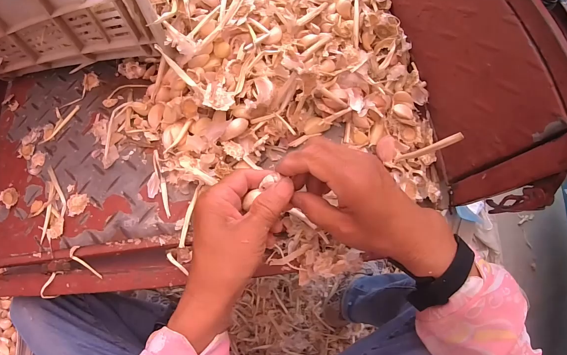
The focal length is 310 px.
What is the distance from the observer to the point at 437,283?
217mm

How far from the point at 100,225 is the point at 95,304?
0.536ft

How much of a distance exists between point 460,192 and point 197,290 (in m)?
0.286

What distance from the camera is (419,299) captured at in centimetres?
23.5

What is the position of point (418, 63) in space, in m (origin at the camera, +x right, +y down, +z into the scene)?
(0.173, -0.145, 0.337)

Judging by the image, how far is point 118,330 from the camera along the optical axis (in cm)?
34.7

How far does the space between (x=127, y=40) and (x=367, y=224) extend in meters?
0.310

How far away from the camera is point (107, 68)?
0.354 metres

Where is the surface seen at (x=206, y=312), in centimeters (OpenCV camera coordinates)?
(-5.3, 9.6, 19.8)

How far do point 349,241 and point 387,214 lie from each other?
0.120 feet

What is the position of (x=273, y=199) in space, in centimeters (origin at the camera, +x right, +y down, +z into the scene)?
(-0.8, 1.7, 23.3)

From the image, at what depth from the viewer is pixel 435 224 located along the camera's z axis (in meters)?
0.231

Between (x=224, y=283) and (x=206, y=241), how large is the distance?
1.28 inches

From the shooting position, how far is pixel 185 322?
0.196 metres

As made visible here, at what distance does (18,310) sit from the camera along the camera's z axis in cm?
25.4

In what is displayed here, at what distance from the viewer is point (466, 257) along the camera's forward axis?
0.222 meters

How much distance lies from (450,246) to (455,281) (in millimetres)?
29

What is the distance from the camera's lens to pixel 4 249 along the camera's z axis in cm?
25.4
